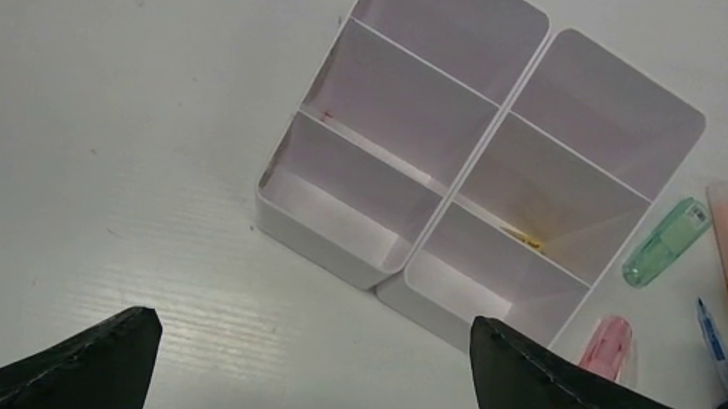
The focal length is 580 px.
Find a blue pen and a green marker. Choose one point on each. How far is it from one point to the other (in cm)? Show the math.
Blue pen: at (712, 340), depth ~ 42.1 cm
Green marker: at (685, 222), depth ~ 42.5 cm
Gap in the image plane ~ 8.9 cm
Depth gap = 42.5 - 42.1 = 0.4 cm
Total distance = sqrt(gap in the image plane**2 + depth gap**2) = sqrt(8.9**2 + 0.4**2) = 8.9 cm
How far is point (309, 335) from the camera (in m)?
0.378
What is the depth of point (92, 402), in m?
0.113
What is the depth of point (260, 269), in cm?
38.2
